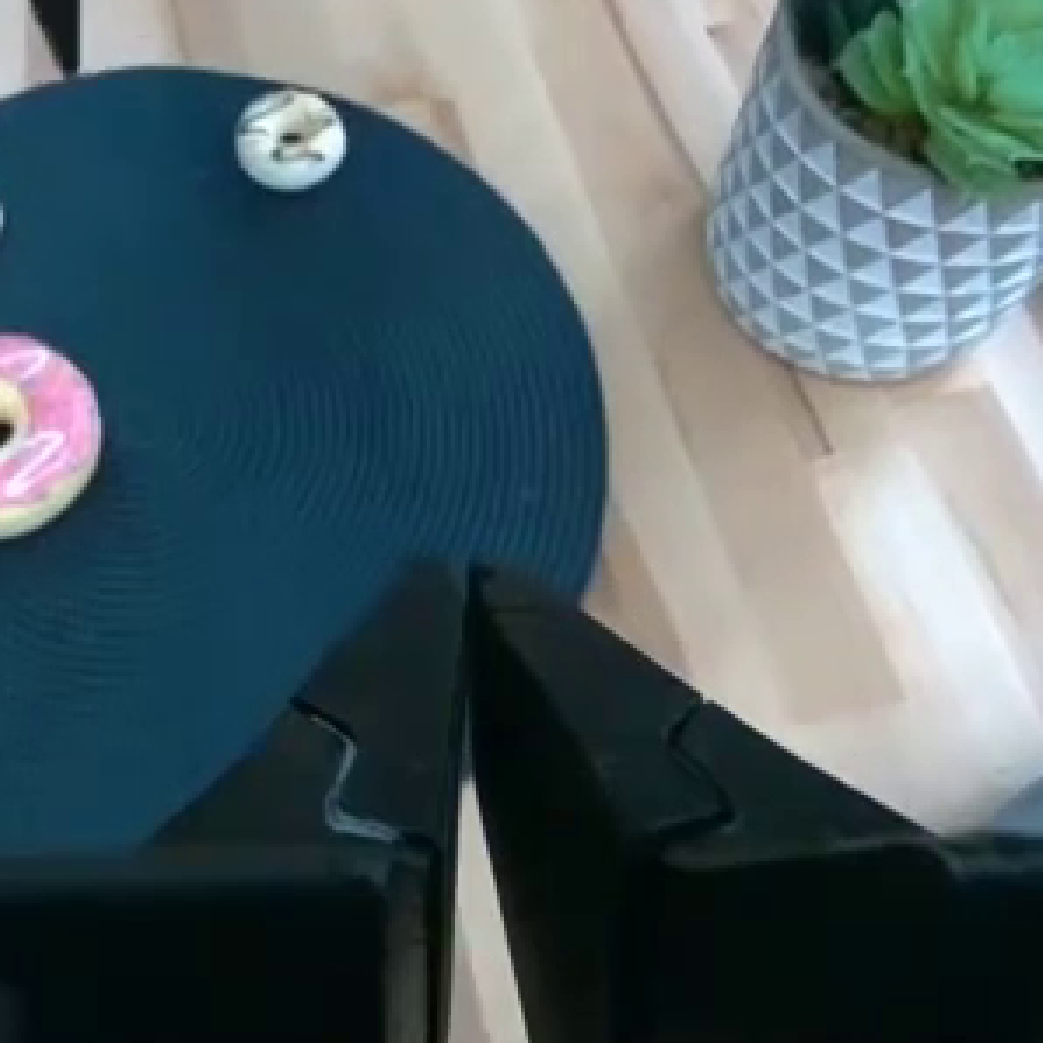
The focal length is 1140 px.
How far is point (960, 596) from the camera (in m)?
0.426
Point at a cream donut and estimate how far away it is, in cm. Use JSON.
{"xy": [292, 138], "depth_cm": 51.0}
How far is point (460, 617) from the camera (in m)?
0.090
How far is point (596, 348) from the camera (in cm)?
47.9
